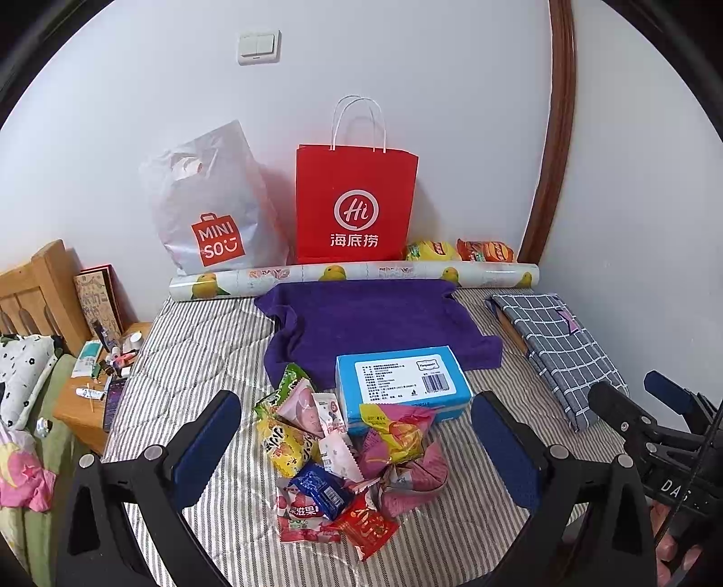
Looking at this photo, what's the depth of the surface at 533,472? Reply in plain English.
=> I'd estimate 2.2 in.
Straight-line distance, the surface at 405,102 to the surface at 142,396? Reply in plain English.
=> ~29.8 in
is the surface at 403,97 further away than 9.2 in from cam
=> Yes.
